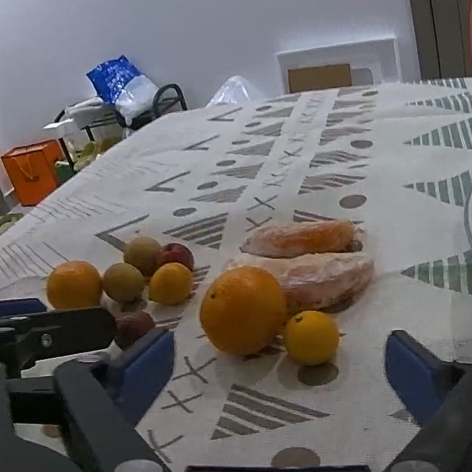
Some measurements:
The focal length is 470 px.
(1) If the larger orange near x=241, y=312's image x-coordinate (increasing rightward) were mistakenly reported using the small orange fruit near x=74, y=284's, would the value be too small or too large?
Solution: Too small
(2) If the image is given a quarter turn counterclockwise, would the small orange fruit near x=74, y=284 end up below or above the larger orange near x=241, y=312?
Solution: Below
